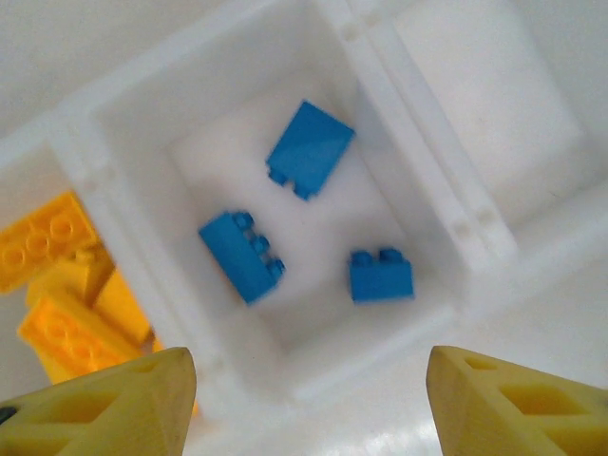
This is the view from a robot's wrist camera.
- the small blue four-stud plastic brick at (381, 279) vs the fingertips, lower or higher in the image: Higher
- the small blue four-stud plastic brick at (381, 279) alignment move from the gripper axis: Right 4 centimetres and down 3 centimetres
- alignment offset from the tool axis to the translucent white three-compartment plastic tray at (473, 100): Right 10 centimetres and up 5 centimetres
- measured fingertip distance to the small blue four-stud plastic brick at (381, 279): 10 centimetres
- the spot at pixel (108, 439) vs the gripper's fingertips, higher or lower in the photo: Lower
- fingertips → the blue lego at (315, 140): 12 centimetres
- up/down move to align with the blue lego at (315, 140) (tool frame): Up 3 centimetres
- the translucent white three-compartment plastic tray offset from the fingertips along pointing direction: 16 centimetres
